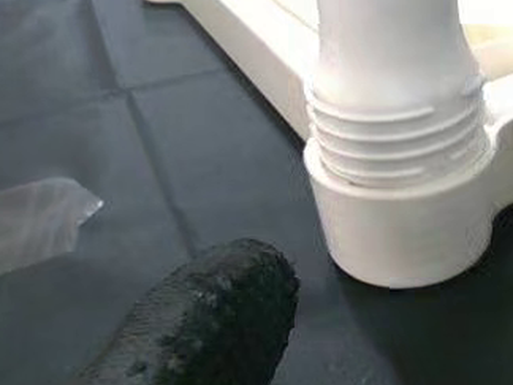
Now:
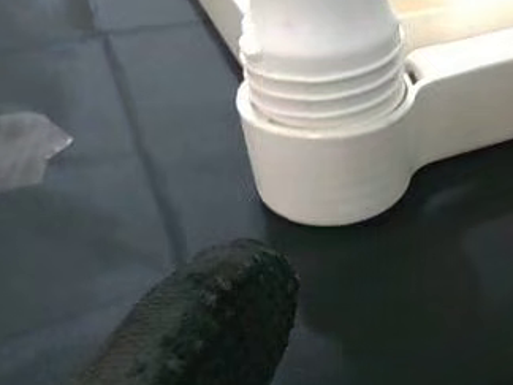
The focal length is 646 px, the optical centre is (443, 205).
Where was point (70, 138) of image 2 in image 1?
[101, 201]
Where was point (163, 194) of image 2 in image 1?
[202, 253]
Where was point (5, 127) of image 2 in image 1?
[35, 194]
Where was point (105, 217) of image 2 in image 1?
[143, 283]
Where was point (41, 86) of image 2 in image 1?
[69, 149]
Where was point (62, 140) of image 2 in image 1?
[93, 203]
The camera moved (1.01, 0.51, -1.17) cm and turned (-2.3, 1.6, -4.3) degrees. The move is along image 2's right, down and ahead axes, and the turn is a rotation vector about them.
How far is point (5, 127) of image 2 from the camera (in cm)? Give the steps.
Same point in image 1: (35, 194)
Lens distortion: small
With the camera's turn undone = (35, 194) rotated by (2.3, -1.6, 4.3) degrees = (11, 136)
Disparity in y = 136 - 127 = 9 px, too small to triangulate
Depth by eye ≈ 24.7 cm
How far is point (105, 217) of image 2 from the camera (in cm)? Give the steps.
Same point in image 1: (143, 283)
Lens distortion: small
With the camera's turn undone = (143, 283) rotated by (2.3, -1.6, 4.3) degrees = (118, 234)
Disparity in y = 234 - 217 = 17 px
Pixels from centre = 234 - 205 = 29 px
Depth = (focal length · move down - pixels from centre · move ahead) / disparity = (646 · 0.51 - 29 · (-1.17)) / 17 = (329.46 - (-33.93)) / 17 = 363.39 / 17 = 21.4 cm
